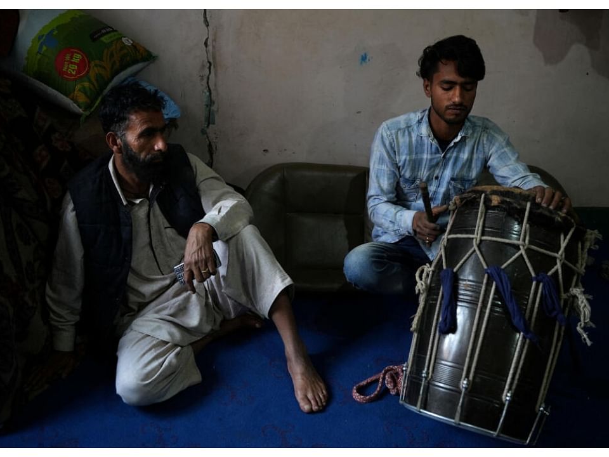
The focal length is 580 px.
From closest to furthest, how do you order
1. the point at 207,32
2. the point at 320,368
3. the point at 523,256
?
the point at 523,256
the point at 320,368
the point at 207,32

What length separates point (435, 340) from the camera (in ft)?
5.17

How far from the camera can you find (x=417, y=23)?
8.91 ft

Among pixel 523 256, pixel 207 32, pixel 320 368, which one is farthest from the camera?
pixel 207 32

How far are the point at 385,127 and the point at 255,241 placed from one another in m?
0.66

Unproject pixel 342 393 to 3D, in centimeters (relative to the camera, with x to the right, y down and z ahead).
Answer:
(13, 55, 191)

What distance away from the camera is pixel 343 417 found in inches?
70.9

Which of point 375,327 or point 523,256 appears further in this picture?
point 375,327

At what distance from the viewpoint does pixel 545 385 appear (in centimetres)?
153

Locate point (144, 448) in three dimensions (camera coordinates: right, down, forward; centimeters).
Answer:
(-46, 64, 169)

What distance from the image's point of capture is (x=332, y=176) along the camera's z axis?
105 inches

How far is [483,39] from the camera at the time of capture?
2.76 meters

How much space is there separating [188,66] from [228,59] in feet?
0.62

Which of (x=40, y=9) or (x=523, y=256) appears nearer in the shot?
(x=523, y=256)

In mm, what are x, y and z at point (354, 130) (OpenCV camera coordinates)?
(253, -490, 2880)

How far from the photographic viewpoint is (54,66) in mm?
2273

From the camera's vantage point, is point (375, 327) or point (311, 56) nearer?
point (375, 327)

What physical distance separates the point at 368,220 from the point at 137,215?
1142 mm

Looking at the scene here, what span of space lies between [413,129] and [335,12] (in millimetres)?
867

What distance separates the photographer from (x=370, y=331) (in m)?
2.28

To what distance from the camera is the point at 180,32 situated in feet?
8.77

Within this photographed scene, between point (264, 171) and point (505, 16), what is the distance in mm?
1372

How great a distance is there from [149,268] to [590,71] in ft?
7.68
